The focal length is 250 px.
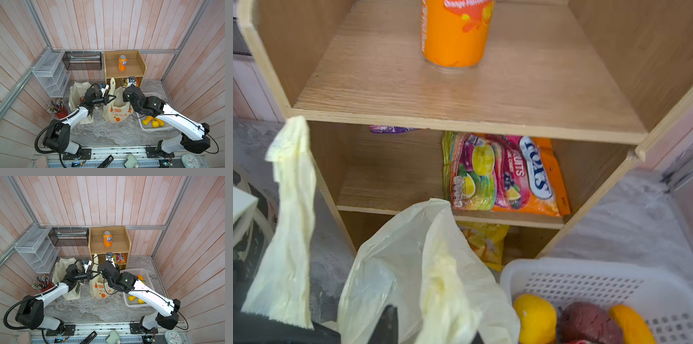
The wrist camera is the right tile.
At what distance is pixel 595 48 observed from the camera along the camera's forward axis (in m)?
0.315

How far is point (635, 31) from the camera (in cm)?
25.7

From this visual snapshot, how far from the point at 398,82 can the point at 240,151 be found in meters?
0.570

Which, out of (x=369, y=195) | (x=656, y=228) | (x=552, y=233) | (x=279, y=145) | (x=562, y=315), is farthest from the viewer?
(x=656, y=228)

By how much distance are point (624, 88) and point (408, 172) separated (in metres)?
0.261

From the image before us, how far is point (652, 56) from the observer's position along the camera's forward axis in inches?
9.35

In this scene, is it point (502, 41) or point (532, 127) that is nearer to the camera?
point (532, 127)

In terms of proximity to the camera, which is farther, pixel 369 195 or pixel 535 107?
pixel 369 195

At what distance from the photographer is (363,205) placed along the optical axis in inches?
12.60

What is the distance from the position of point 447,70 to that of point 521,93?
0.075 metres

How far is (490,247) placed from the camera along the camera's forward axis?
44.9cm

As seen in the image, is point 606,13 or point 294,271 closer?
point 294,271

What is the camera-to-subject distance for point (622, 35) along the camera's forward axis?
0.895 feet

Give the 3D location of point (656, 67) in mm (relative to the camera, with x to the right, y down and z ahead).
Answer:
(152, -79, 232)

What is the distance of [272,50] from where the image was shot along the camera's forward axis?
0.169 m

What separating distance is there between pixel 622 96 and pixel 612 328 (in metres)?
0.302

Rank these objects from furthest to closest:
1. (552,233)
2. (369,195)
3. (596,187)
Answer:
(552,233), (369,195), (596,187)

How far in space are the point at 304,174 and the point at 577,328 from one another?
1.349 feet

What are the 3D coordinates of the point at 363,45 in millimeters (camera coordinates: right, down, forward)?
(-113, -133, 269)

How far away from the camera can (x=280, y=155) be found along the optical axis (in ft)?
0.357

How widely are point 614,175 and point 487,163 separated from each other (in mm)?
138

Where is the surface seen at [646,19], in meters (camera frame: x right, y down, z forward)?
(0.154, -0.123, 0.246)

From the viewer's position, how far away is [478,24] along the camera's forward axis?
0.222m
